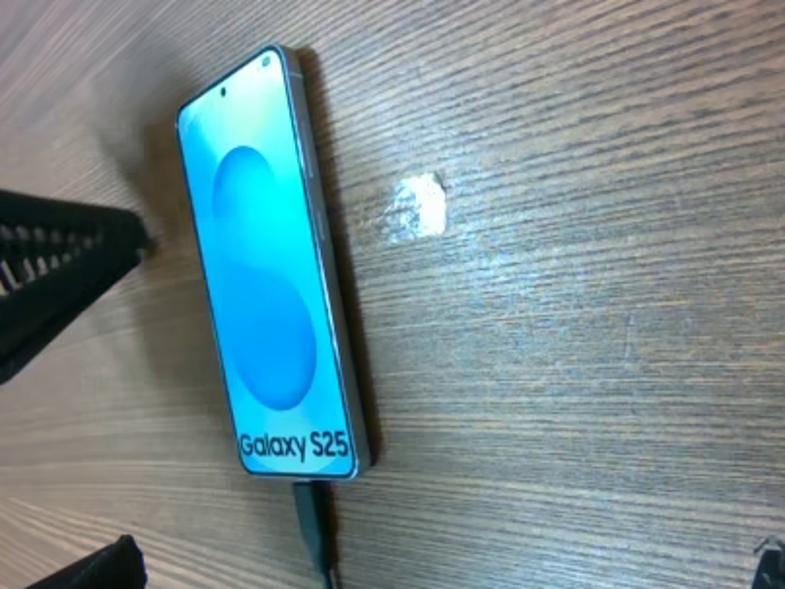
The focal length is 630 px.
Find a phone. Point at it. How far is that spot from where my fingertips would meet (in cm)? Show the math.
Where the fingertips would meet: at (447, 579), depth ≈ 9.5 cm
Phone: at (245, 133), depth ≈ 21.9 cm
Forward = object depth - fingertip depth = 21.9 - 9.5 = 12.4 cm
Right of the fingertips ≈ -7.0 cm
Down from the fingertips ≈ -11.0 cm
Straight-line distance = sqrt(forward^2 + right^2 + down^2) = sqrt(12.4^2 + (-7.0)^2 + (-11.0)^2) = 18.0 cm
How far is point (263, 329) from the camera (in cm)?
22.7
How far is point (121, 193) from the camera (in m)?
0.290
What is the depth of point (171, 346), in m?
0.281
